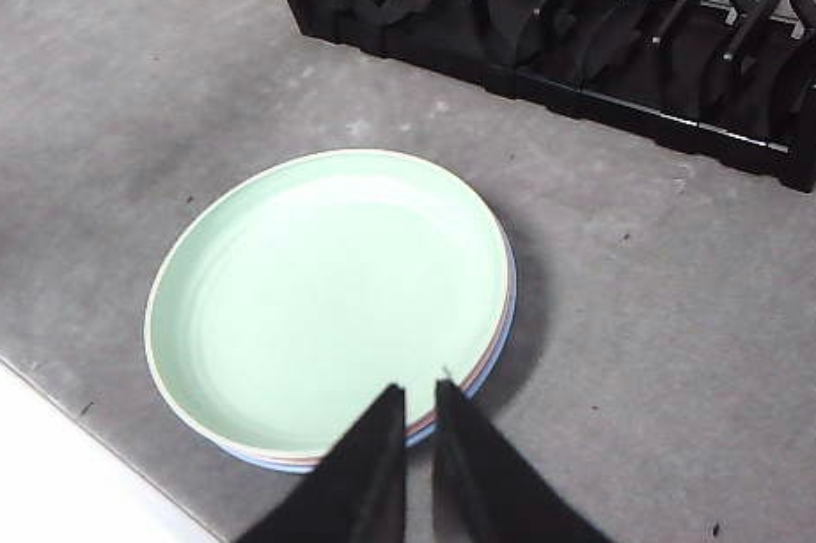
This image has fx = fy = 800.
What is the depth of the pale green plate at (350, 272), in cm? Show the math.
Physical size ≈ 20.1 cm
Edge pixels: (149, 359), (505, 242)
Apparent size = √((505 − 149)² + (359 − 242)²) = 375 px
Distance = focal length × physical size / apparent size = 800 × 20.1 / 375 = 42.9 cm
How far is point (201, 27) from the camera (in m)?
0.692
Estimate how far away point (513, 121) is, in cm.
53.3
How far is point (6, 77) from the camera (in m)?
0.718
